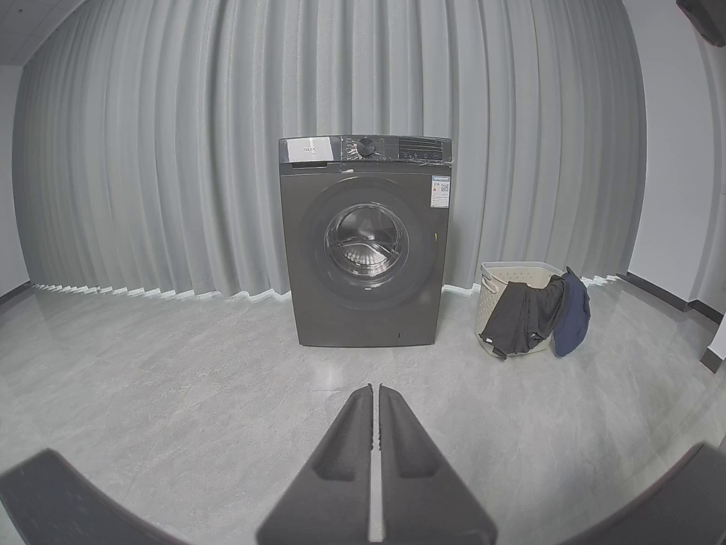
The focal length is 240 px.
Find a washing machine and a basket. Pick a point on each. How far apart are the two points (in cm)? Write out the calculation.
Washing machine: pixel (366, 201), depth: about 79.9 cm
Basket: pixel (509, 274), depth: about 106.7 cm
Offset in the image plane: about 74.5 cm
Depth offset = 106.7 - 79.9 = 26.8 cm
Distance = sqrt(offset in the image plane^2 + depth offset^2) = sqrt(74.5^2 + 26.8^2) = 79.2 cm
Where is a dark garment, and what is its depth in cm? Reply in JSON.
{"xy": [521, 321], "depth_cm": 77.7}
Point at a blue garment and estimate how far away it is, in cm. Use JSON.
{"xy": [570, 330], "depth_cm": 78.1}
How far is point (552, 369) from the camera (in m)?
0.799
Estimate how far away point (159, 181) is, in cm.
114.8
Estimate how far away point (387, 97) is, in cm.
116.1
